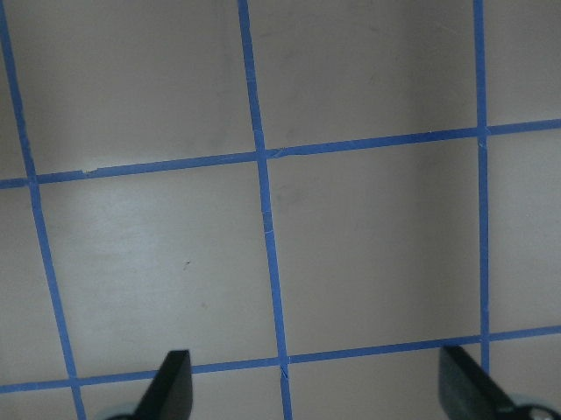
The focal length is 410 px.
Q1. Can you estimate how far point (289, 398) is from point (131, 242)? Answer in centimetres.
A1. Around 26.3 centimetres

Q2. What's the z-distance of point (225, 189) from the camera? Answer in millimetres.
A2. Around 446 millimetres

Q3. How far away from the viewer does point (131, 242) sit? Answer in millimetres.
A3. Around 453 millimetres

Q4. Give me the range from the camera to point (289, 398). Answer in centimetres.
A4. Around 49.1 centimetres

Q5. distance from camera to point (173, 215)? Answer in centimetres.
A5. Around 44.9 centimetres

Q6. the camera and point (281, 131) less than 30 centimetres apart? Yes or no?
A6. No

